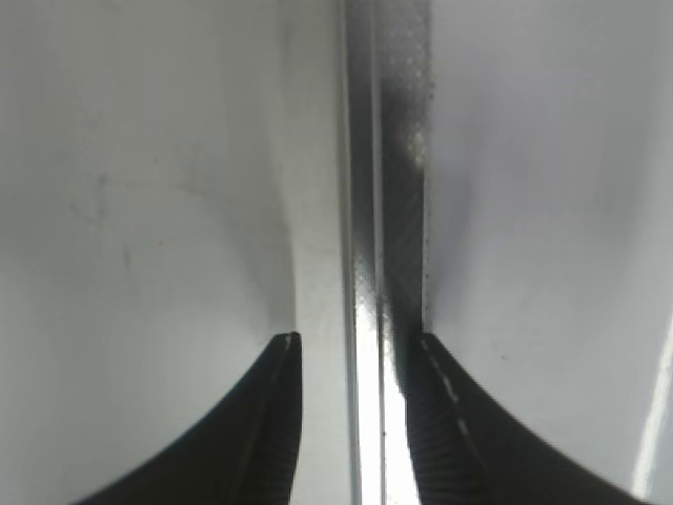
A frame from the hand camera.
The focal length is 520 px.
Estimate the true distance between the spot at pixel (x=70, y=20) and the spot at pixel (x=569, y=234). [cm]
The distance is about 11.4 centimetres.
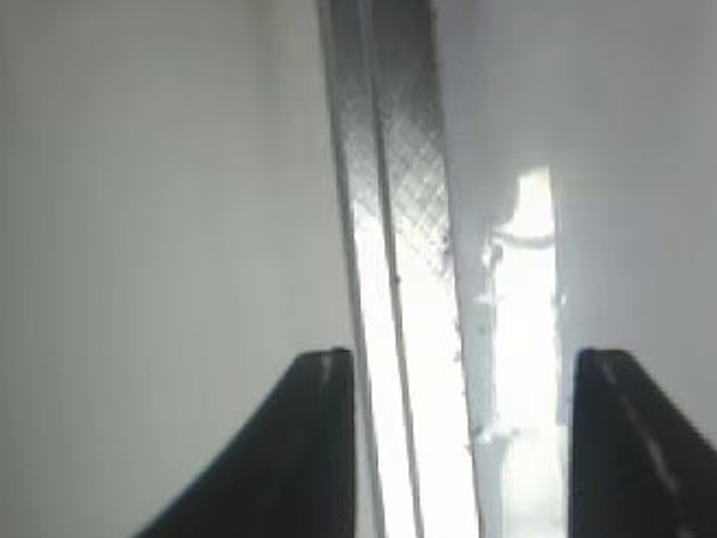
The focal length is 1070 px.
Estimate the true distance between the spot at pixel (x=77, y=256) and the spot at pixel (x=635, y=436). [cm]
The distance is about 11.7 centimetres.
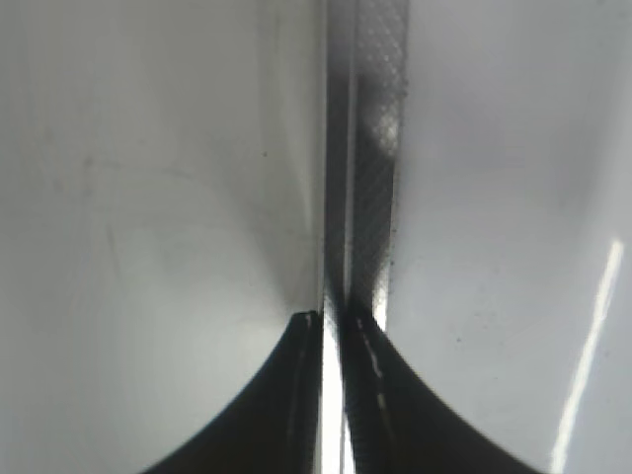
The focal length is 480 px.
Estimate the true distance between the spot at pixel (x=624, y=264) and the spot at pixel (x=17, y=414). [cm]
The distance is about 16.6 centimetres.
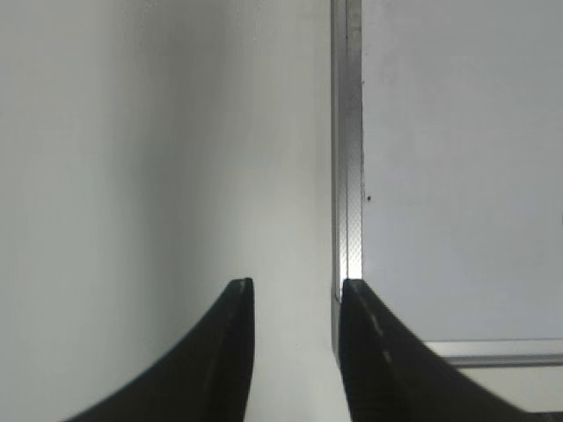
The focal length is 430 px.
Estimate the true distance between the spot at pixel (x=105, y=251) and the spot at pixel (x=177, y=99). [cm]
The distance is about 11.5 centimetres.
